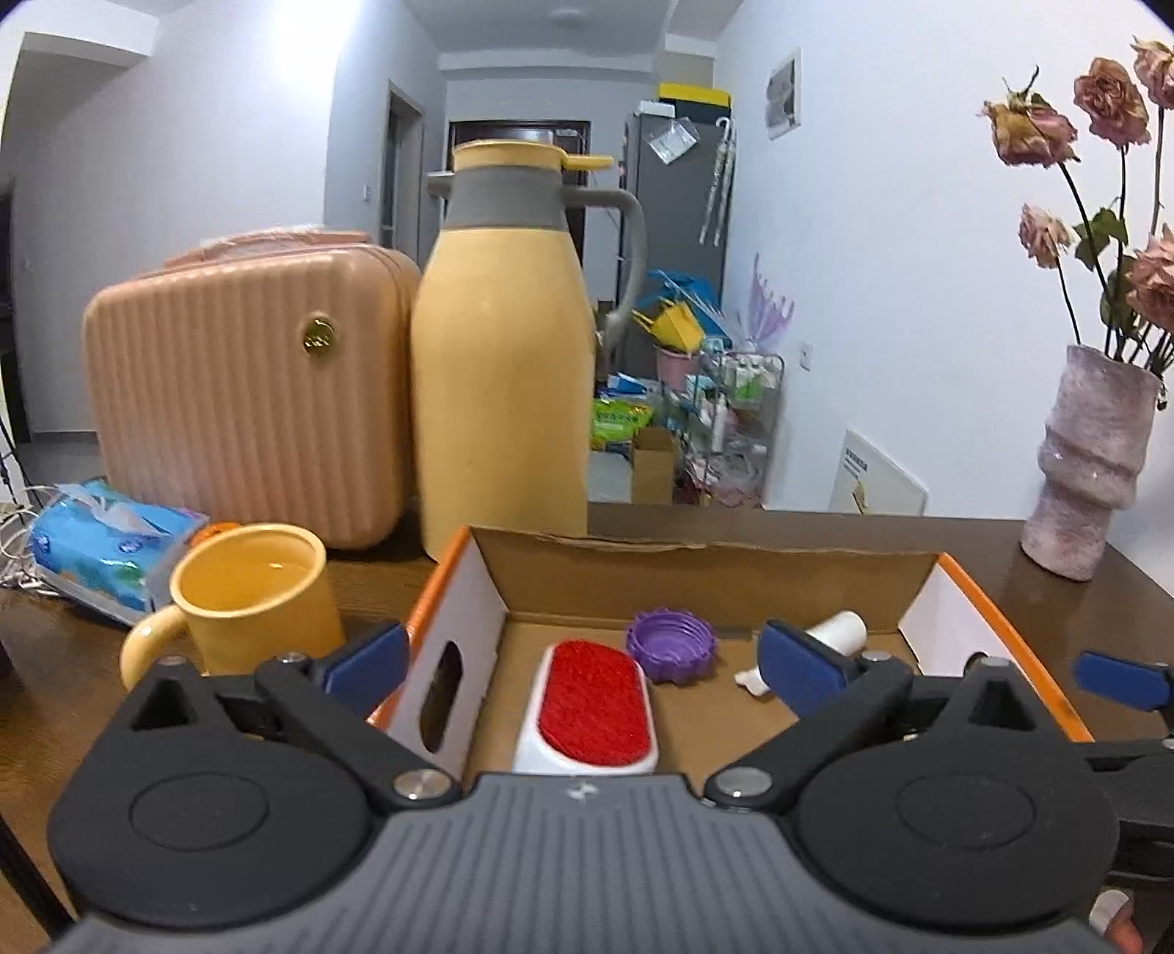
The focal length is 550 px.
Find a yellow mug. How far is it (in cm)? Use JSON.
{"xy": [258, 588], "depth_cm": 29.7}
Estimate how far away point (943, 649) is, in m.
0.29
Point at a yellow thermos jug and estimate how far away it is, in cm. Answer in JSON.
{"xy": [503, 326], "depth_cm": 34.2}
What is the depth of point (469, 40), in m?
3.03
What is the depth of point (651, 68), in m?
3.33
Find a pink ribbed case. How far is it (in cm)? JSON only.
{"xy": [218, 412], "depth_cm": 34.1}
